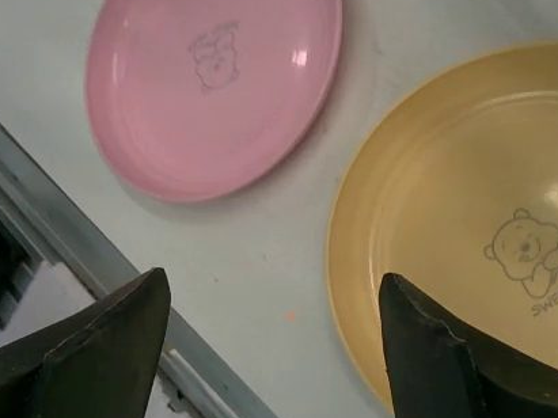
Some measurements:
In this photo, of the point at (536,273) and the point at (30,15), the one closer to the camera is the point at (536,273).
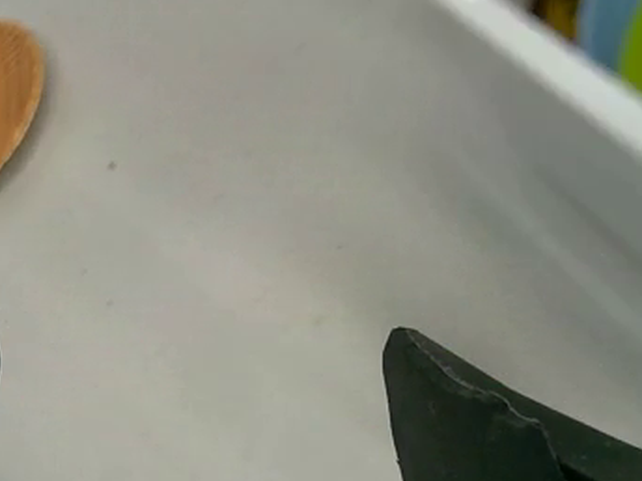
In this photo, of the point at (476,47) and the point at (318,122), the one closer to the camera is the point at (476,47).
